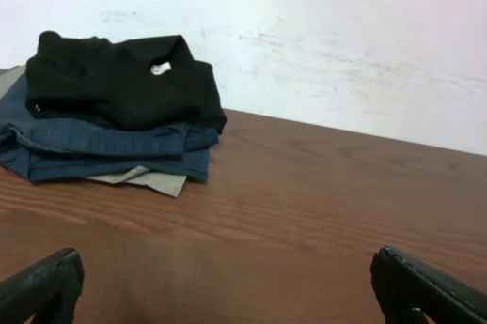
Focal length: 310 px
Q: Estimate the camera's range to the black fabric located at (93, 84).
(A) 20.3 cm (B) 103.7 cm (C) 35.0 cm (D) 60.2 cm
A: C
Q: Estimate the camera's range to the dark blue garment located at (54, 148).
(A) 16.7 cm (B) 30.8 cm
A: B
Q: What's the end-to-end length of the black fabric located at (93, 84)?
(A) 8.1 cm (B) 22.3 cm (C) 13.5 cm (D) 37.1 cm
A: B
